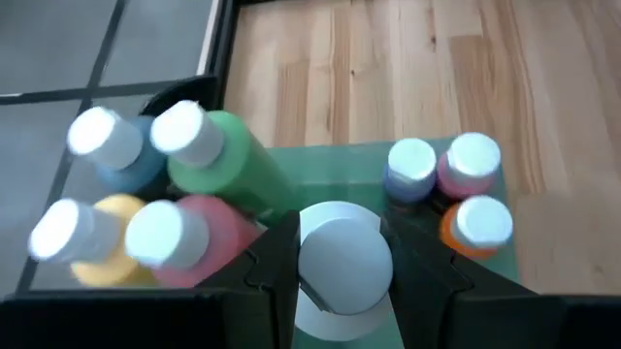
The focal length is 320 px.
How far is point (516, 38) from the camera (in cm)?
31.4
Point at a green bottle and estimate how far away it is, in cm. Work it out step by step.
Pixel: (223, 166)
Edges: (192, 192), (256, 140)
Size in the image = √((256 − 192)² + (192 − 140)²) = 82 px
Physical size ≈ 4.6 cm
Depth = focal length × physical size ÷ size in the image = 320 × 4.6 ÷ 82 = 18.0 cm
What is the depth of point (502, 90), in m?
0.299
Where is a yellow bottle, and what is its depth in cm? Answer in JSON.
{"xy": [79, 232], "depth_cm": 14.2}
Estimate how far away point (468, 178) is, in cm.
18.2
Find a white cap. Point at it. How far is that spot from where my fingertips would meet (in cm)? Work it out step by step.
Where the fingertips would meet: at (342, 232), depth ≈ 11.0 cm
White cap: at (104, 139), depth ≈ 16.2 cm
Ahead = object depth − fingertip depth = 16.2 − 11.0 = 5.2 cm
Right of the fingertips ≈ -11.9 cm
Down from the fingertips ≈ -3.9 cm
Straight-line distance = √(ahead² + right² + down²) = √(5.2² + (-11.9)² + (-3.9)²) = 13.6 cm
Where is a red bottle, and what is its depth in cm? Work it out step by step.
Pixel: (188, 234)
Edges: (149, 267), (223, 202)
Size in the image = √((223 − 149)² + (267 − 202)²) = 98 px
Physical size ≈ 4.5 cm
Depth = focal length × physical size ÷ size in the image = 320 × 4.5 ÷ 98 = 14.7 cm
